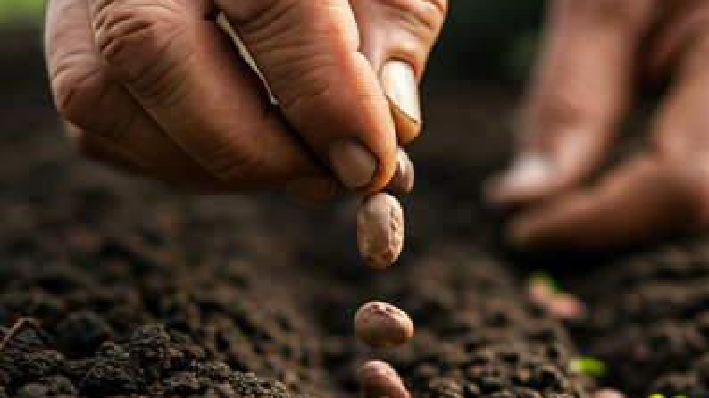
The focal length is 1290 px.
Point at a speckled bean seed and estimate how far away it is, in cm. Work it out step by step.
Position in the image: (381, 231)
Endpoints: (379, 268), (381, 191)
Size in the image = sqrt((381 - 379)**2 + (268 - 191)**2) = 77 px
True size ~ 1.5 cm
Distance from the camera = focal length * true size / size in the image = 1290 * 1.5 / 77 = 25.1 cm
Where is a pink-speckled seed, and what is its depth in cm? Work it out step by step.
Position in the image: (383, 325)
Endpoints: (356, 316), (411, 332)
Size in the image = sqrt((411 - 356)**2 + (332 - 316)**2) = 57 px
True size ~ 1.2 cm
Distance from the camera = focal length * true size / size in the image = 1290 * 1.2 / 57 = 27.2 cm
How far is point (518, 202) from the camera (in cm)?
38.5
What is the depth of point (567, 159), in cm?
38.9
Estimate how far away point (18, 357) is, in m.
0.255
